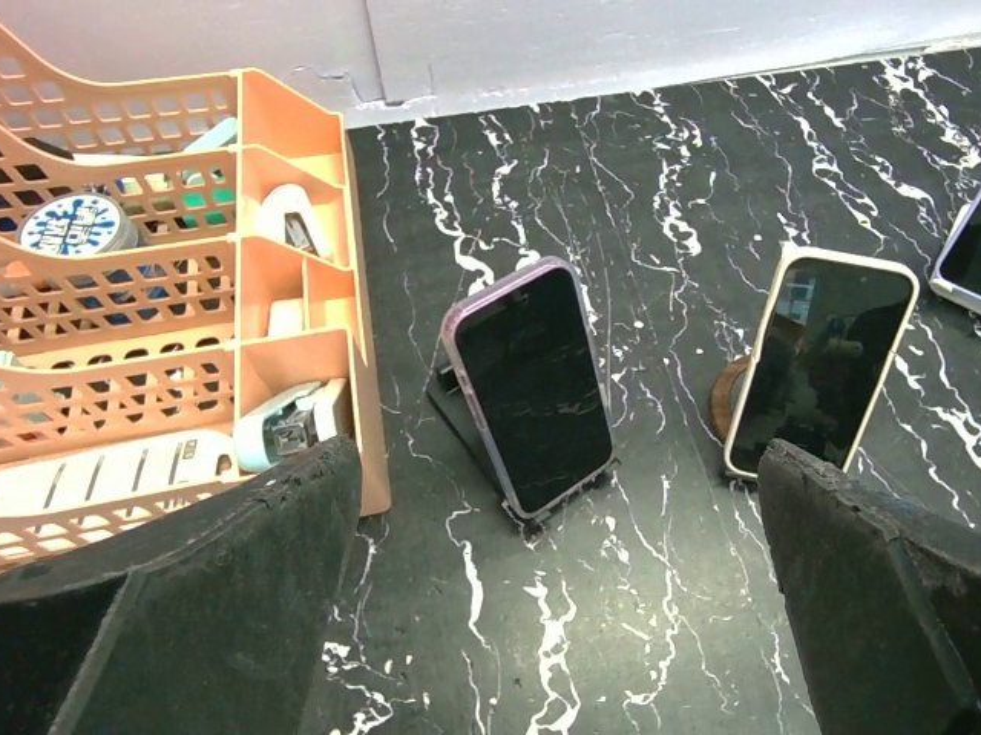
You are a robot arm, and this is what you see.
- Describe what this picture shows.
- Two dark gripper fingers reach over a black surface with white marble-like veins, where phones are propped up beside an orange organizer full of small items.
- Lateral offset, tool tip to the cream-edged phone at (820,362)? [metres] Roughly is fine. Answer in a sentence.
- The arm's lateral step to align the jaws with the cream-edged phone at (820,362) is 0.15 meters right.
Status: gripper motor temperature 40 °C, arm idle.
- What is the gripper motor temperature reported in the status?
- 40 °C
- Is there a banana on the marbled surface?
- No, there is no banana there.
- How far is the purple-edged phone at (531,386) displaced sideways from the gripper fingers? [metres] Roughly is fine. Answer in a sentence.
- The lateral move that lines the hand up with the purple-edged phone at (531,386) is 0.02 meters left.
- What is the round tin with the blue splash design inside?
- It is in the orange plastic organizer.
